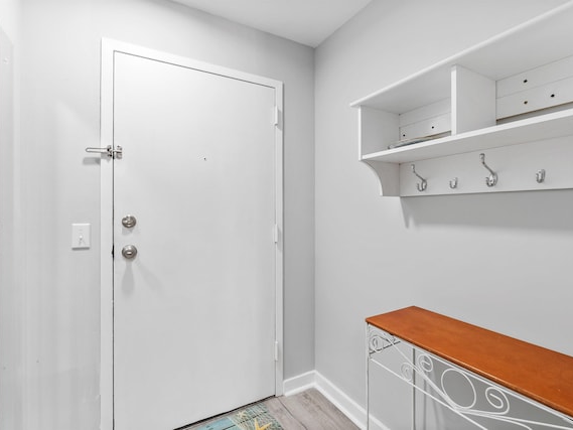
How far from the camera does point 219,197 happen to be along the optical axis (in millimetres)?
1761

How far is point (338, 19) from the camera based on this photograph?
5.94 feet

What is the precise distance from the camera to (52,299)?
139 centimetres

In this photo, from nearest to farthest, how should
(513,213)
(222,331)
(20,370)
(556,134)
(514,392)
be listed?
(514,392) → (556,134) → (513,213) → (20,370) → (222,331)

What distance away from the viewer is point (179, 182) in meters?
1.65

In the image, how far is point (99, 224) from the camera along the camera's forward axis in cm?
147

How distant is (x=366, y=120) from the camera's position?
136 centimetres

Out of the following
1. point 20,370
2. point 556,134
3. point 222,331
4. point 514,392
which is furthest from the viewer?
point 222,331

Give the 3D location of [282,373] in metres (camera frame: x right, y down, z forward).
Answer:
(-0.03, 1.05, 1.97)

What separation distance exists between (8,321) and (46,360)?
0.93 feet

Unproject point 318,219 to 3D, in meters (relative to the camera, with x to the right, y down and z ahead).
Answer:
(0.22, 0.03, 2.08)

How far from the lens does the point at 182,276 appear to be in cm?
166

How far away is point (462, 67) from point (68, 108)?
1678 millimetres

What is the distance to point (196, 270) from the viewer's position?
5.57ft

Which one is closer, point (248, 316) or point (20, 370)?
point (20, 370)

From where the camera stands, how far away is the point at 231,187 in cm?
180

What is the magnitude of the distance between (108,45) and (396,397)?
7.50 ft

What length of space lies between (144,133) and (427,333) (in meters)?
1.60

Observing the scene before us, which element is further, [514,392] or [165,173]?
[165,173]

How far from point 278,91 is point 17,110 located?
4.44 feet

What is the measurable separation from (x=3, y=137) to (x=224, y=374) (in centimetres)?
159

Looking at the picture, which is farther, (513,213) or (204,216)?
(204,216)

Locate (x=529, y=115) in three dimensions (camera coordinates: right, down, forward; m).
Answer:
(0.84, -0.35, 1.03)
